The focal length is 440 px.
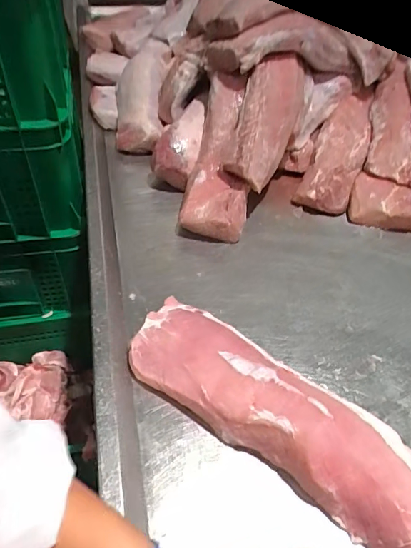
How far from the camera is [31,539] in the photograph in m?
0.32

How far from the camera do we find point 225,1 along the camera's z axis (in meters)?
0.92

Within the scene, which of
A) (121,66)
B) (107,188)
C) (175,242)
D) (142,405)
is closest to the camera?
(142,405)

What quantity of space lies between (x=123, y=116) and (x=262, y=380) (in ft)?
2.44

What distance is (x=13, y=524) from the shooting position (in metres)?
0.32

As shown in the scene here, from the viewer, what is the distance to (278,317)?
72.2cm

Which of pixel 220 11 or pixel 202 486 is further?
pixel 220 11

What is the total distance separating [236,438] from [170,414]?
98 millimetres

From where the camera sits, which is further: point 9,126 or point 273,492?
point 9,126

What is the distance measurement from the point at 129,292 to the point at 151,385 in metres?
0.18

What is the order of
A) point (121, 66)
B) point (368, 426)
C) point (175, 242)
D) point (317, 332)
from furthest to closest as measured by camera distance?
point (121, 66) → point (175, 242) → point (317, 332) → point (368, 426)

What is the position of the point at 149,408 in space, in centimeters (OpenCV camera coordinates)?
(-7.5, 18.1, 58.9)

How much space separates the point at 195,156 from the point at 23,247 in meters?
0.41

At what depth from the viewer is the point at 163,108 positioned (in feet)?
3.41

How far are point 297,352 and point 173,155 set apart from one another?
0.47 meters

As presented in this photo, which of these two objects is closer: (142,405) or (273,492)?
(273,492)

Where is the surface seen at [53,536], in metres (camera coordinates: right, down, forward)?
(-0.111, 0.192, 0.321)

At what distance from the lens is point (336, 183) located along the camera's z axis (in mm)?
913

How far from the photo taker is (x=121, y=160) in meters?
1.02

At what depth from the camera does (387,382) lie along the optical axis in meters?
0.64

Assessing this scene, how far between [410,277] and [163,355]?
0.49 m

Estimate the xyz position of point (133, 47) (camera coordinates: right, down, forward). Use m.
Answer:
(-0.215, -0.679, 1.315)

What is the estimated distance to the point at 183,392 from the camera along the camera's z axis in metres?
0.57
